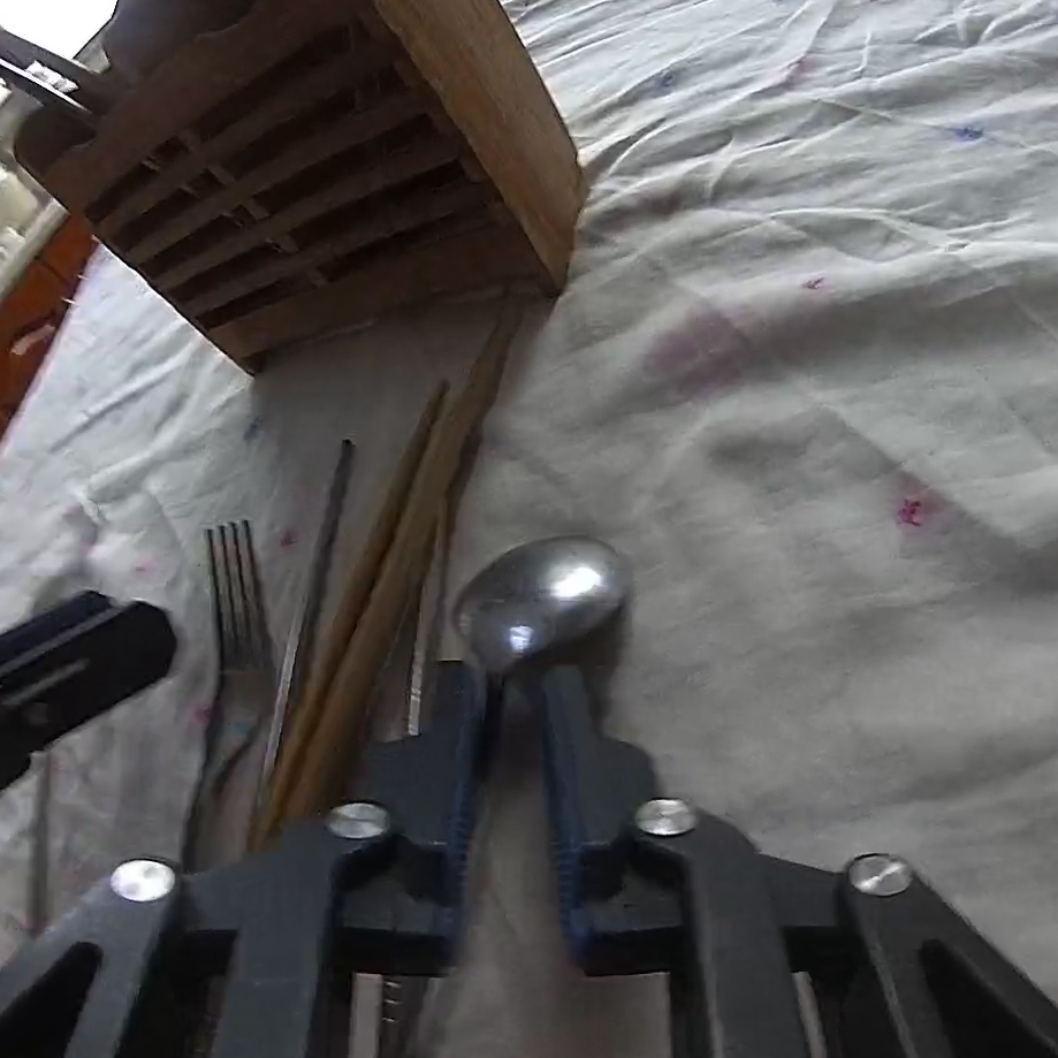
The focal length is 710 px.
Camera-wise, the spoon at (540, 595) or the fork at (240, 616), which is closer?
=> That's the spoon.
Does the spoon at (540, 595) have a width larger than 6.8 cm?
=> no
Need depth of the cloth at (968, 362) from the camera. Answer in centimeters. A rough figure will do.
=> 11 cm or so.
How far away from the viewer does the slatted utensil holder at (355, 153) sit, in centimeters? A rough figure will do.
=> Estimated at 16 cm.
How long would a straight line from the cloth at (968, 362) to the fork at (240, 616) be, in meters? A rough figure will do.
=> Around 0.18 m.
